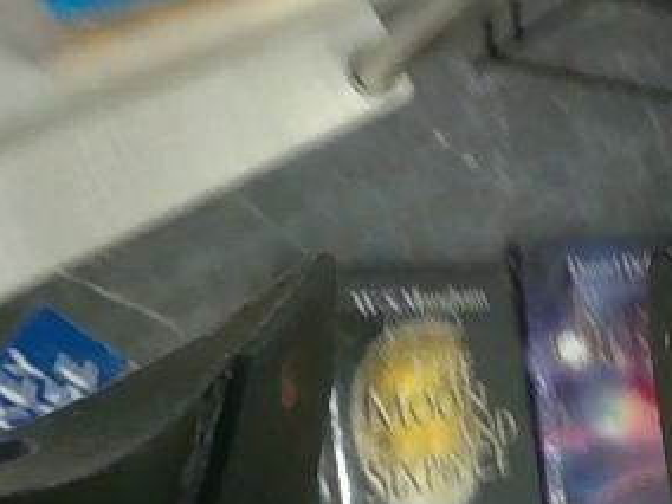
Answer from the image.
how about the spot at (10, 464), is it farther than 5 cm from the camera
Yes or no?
yes
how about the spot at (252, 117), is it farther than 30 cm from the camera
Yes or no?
yes
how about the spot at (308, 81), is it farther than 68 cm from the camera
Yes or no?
no
